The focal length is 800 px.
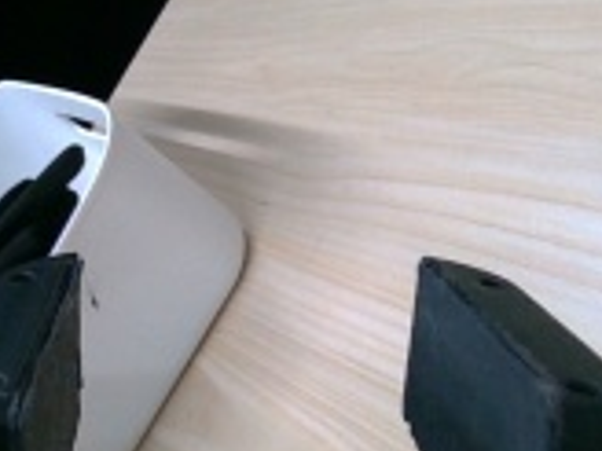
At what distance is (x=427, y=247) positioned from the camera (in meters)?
0.310

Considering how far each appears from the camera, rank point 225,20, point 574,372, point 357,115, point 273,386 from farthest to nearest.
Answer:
point 225,20 → point 357,115 → point 273,386 → point 574,372

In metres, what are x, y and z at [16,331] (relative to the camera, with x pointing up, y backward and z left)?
(-0.011, -0.080, 0.030)

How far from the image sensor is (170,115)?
49.2 centimetres

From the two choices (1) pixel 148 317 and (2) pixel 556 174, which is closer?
(2) pixel 556 174

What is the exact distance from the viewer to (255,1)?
49.6 centimetres

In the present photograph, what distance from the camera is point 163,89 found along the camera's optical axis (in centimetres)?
51.7

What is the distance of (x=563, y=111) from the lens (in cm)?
30.4

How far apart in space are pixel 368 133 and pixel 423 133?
0.031 meters

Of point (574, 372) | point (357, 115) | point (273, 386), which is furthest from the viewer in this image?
point (357, 115)

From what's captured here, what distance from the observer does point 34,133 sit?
1.494ft

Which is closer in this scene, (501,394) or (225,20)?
(501,394)

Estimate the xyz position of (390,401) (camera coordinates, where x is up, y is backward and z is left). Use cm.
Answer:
(-6.2, -28.6, -3.0)

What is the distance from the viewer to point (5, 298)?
8.7 cm

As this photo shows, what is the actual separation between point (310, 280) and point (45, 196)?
133 mm

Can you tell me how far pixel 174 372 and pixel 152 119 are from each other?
0.209 meters

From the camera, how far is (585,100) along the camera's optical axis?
0.985ft

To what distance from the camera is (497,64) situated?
33.7 cm

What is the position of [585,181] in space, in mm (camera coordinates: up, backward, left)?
(14, -283, -92)

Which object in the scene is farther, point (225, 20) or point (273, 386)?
point (225, 20)

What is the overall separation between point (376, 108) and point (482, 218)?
0.300ft

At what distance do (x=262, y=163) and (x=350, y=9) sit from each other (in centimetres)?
9.3

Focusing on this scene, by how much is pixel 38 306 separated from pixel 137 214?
23.3 centimetres
